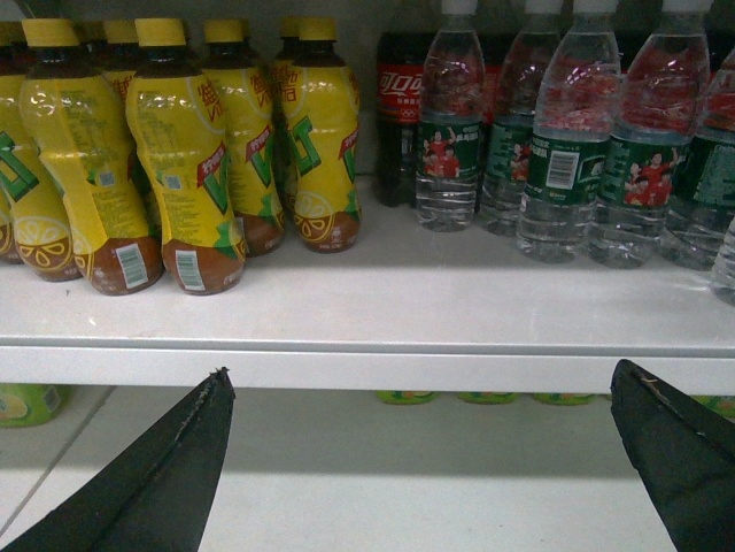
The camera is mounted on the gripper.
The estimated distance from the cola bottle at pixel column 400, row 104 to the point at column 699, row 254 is 12.8 inches.
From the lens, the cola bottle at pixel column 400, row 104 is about 19.3 inches away.
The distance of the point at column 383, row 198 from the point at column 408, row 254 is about 5.4 inches.
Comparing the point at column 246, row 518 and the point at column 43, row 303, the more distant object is the point at column 246, row 518.
